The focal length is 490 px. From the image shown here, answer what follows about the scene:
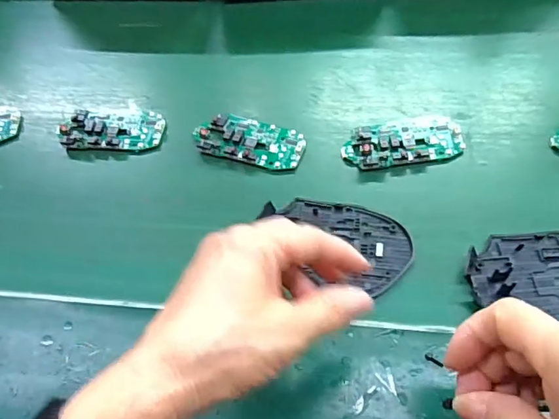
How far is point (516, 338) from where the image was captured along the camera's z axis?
0.21 meters

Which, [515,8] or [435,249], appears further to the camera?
[515,8]

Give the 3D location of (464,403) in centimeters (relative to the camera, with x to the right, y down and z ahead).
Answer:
(8.9, 9.4, 23.8)

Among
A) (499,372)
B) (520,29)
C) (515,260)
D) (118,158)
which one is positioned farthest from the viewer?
(520,29)

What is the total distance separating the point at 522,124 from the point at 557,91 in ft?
0.17

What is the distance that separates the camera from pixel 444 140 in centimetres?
40.7

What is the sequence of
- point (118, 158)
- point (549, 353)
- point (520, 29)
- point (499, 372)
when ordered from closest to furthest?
point (549, 353) → point (499, 372) → point (118, 158) → point (520, 29)

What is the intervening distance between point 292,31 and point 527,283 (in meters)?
0.33

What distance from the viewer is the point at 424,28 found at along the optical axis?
19.67 inches

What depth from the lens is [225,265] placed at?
221 mm

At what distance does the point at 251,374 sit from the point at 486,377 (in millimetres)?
119

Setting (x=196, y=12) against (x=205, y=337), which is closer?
(x=205, y=337)

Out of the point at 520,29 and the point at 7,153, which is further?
the point at 520,29

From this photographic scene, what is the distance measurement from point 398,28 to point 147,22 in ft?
0.87

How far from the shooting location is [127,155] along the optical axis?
0.44 metres

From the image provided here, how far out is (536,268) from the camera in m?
0.34

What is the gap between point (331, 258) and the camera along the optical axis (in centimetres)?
25.7

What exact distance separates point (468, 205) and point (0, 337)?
0.35 metres

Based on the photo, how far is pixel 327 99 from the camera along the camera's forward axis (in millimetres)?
442

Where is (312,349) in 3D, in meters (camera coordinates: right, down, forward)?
(0.021, 0.090, 0.317)

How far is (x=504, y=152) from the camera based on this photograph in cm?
40.2

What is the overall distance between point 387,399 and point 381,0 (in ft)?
1.33

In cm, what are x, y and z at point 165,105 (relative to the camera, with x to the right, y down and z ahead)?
(-10.6, -9.6, 45.8)
